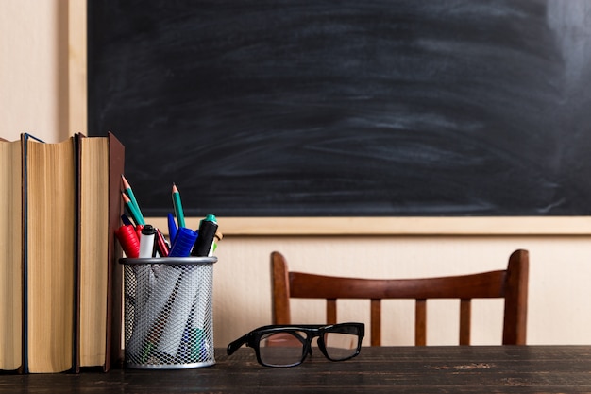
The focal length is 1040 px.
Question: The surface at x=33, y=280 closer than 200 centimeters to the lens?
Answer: yes

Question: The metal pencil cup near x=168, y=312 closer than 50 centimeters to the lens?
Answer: no

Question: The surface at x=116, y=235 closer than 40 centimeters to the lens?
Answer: no

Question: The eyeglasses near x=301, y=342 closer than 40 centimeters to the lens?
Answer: no

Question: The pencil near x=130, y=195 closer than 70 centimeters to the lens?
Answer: no

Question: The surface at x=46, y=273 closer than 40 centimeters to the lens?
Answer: no

